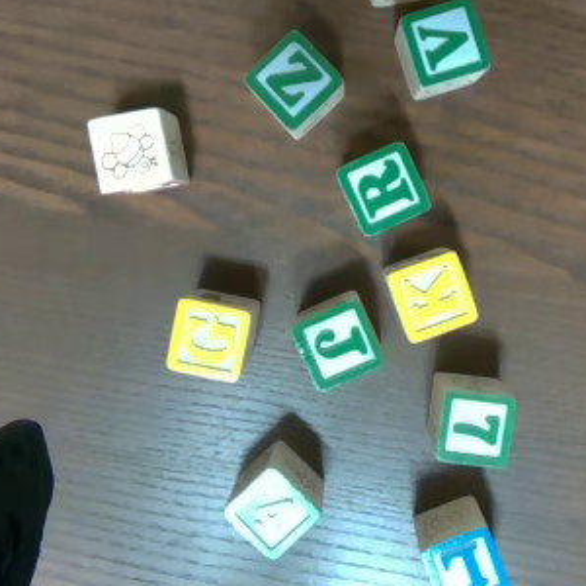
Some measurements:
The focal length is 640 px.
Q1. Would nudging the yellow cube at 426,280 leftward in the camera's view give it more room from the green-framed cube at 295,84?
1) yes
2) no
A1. 2

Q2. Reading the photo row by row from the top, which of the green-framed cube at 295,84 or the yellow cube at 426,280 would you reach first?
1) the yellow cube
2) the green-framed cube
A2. 2

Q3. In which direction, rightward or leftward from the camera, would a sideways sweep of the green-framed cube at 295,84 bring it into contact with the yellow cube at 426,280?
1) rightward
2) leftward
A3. 1

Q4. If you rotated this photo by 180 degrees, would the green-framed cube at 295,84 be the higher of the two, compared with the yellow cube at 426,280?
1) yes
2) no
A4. 2

